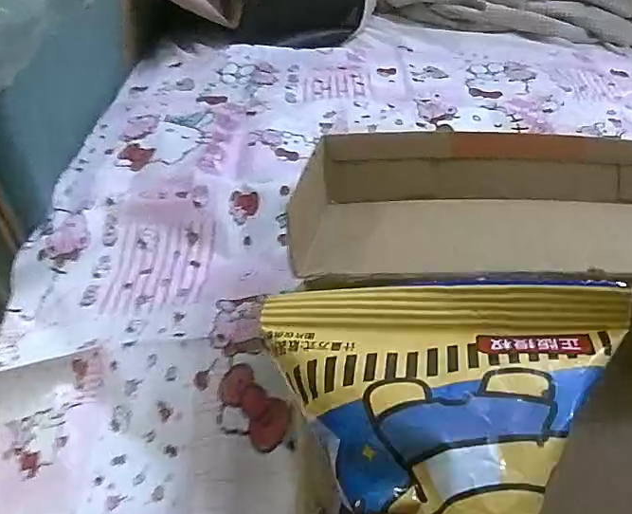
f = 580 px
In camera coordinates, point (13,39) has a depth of 422 mm.
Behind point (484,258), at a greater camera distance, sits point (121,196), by 257 mm.
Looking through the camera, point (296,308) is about 121 mm away.
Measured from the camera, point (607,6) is 814 mm away.
